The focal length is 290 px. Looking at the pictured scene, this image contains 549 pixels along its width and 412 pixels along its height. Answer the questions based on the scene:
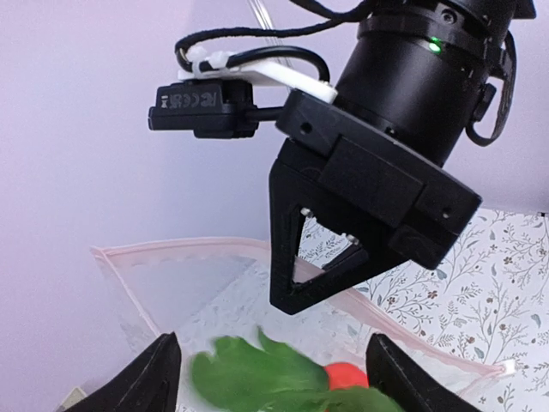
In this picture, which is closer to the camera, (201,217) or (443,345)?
(443,345)

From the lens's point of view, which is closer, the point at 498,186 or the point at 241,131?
the point at 241,131

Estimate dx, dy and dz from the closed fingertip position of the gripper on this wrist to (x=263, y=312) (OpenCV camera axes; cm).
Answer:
(-1.7, 17.4, 48.2)

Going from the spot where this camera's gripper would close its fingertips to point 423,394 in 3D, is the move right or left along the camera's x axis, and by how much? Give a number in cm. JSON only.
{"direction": "right", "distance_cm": 3.7}

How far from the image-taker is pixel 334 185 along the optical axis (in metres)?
0.081

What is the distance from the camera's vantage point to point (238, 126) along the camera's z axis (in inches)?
4.95

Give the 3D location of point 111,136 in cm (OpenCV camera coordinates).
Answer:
(-33.3, -13.8, 53.9)

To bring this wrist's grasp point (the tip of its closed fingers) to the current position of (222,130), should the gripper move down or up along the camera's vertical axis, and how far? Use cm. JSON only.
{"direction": "up", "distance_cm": 8.3}

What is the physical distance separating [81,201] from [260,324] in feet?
1.450

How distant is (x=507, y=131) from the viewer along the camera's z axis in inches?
18.21

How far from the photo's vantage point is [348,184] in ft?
0.261

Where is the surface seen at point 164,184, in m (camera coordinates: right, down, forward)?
(-0.240, -0.041, 0.624)

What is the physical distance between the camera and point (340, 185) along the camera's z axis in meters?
0.081

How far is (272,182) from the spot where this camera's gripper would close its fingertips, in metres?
0.063

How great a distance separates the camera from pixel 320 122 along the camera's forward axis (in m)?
0.076

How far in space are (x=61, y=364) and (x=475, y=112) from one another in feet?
2.605

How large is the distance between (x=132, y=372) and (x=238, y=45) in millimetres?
782

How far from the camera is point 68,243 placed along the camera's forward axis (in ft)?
1.632

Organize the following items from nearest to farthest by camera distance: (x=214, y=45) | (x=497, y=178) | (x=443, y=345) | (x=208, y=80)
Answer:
(x=208, y=80) < (x=443, y=345) < (x=497, y=178) < (x=214, y=45)

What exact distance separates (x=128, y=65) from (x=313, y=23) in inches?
18.27

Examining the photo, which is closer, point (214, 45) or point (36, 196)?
point (36, 196)

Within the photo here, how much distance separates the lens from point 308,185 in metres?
0.107

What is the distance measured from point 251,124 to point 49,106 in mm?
557

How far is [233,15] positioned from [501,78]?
30.46 inches

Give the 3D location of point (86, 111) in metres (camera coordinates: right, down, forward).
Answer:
(-0.379, -0.186, 0.496)

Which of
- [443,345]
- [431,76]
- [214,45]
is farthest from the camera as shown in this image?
[214,45]

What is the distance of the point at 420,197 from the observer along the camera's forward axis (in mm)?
73
